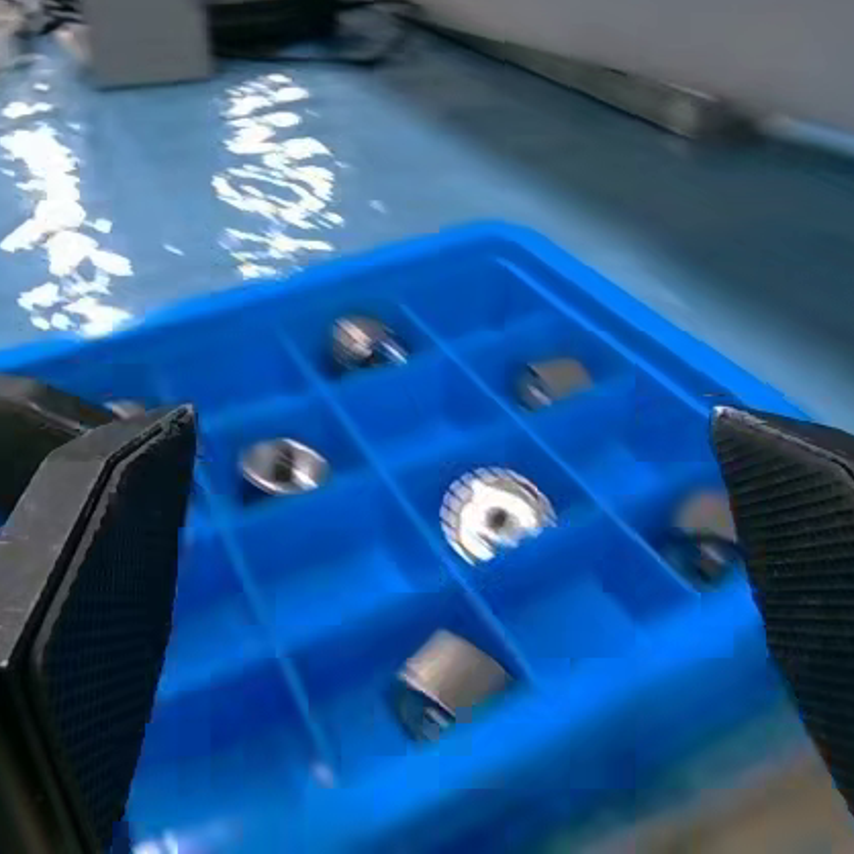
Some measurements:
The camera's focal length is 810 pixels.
The true width of the toothed silver roller located at (493, 507) is 33 millimetres.
Looking through the camera, the toothed silver roller located at (493, 507) is about 258 millimetres away.
